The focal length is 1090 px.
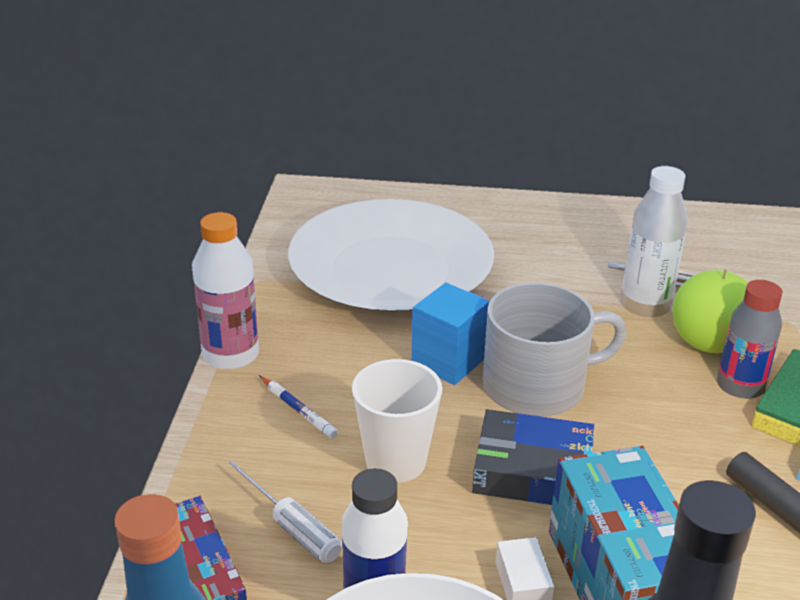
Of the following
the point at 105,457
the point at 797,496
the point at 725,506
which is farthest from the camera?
the point at 105,457

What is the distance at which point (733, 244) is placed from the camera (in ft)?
3.86

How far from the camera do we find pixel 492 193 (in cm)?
126.0

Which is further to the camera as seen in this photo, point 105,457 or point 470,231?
point 105,457

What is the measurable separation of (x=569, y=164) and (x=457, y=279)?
1.60m

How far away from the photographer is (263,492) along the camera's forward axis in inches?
33.22

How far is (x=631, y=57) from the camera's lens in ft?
10.45

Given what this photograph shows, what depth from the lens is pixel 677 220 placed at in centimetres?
100.6

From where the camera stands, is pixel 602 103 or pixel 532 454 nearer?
pixel 532 454

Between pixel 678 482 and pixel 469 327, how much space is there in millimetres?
219

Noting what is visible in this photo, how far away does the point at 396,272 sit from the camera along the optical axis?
111.4 cm

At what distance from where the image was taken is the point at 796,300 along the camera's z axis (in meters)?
1.09

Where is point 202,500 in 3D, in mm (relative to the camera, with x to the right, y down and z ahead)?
(-150, 152, 823)

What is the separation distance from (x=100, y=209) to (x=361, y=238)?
1.41m

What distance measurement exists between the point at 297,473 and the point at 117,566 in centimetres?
15.9

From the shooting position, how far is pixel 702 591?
0.45 m

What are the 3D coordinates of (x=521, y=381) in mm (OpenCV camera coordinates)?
(103, 69, 922)
